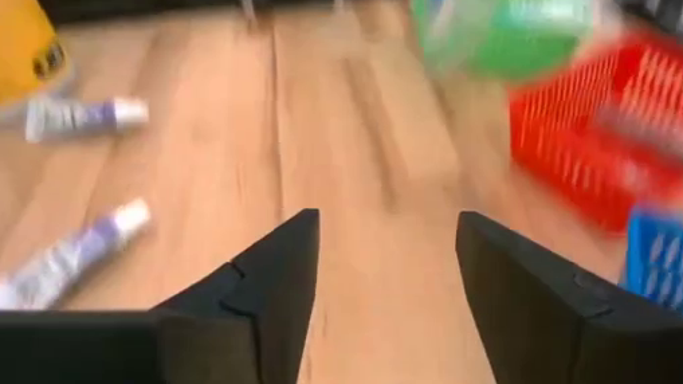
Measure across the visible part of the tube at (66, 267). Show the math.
Actual span: about 2.5 cm
Edges: (53, 247), (75, 282)
Apparent span = sqrt((75 - 53)^2 + (282 - 247)^2) = 41 px
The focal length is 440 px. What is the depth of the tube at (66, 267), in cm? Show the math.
Depth = focal length * actual span / apparent span = 440 * 2.5 / 41 = 26.8 cm
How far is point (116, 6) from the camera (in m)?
0.50
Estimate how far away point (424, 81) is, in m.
0.40
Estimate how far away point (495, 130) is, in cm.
35.2
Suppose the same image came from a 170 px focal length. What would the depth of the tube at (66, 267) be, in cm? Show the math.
Depth = focal length * actual span / apparent span = 170 * 2.5 / 41 = 10.4 cm
